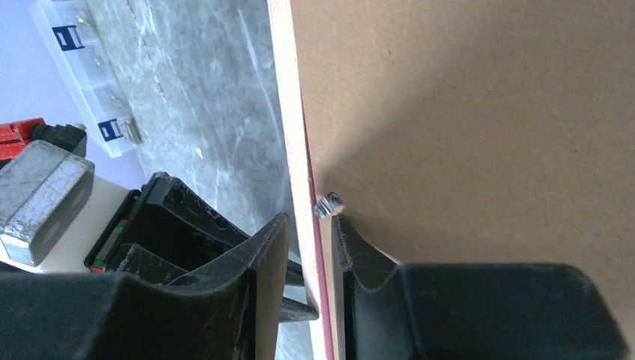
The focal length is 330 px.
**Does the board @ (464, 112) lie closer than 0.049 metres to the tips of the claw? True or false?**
false

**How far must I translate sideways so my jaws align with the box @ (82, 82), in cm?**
My estimate is 30.5 centimetres left.

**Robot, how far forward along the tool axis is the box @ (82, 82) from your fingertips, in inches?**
About 10.9 inches along the axis.

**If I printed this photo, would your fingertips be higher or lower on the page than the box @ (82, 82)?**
The fingertips are lower in the photo.

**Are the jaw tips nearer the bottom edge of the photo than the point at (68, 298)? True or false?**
False.

